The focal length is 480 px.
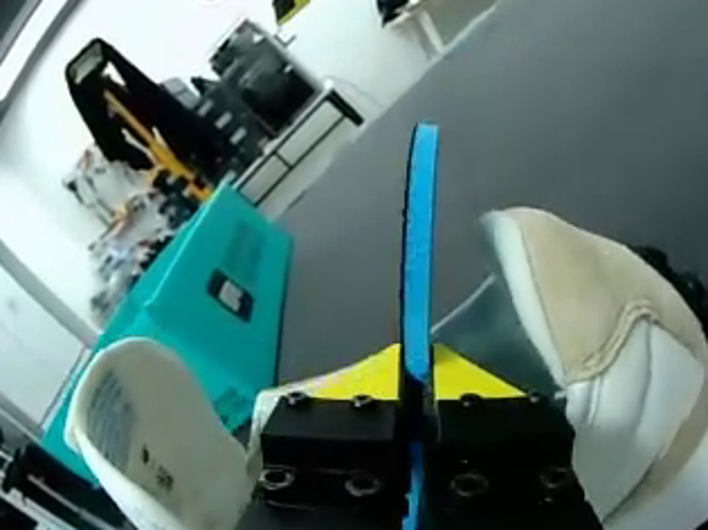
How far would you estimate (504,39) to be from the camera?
620 millimetres

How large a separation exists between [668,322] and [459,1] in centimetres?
292.0

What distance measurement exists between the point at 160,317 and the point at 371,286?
0.618ft

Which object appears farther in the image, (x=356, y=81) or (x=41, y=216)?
(x=41, y=216)

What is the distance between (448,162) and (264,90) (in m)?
2.354

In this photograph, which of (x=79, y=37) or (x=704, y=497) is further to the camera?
(x=79, y=37)

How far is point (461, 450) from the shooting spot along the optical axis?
0.075m

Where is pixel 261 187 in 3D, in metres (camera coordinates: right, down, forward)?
(-0.637, -0.513, 3.195)

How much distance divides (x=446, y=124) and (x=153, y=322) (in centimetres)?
40.8

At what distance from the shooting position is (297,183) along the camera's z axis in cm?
319.5

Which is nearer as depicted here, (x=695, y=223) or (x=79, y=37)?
(x=695, y=223)

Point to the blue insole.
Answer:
[421, 225]

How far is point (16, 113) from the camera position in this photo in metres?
2.915

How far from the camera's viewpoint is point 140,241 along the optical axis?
3192 millimetres

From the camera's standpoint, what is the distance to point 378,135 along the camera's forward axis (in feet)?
2.537

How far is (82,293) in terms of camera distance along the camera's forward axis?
10.375ft

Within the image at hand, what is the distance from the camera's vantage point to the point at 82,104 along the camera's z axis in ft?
6.953

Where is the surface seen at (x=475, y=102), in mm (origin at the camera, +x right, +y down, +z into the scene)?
(145, -194, 534)
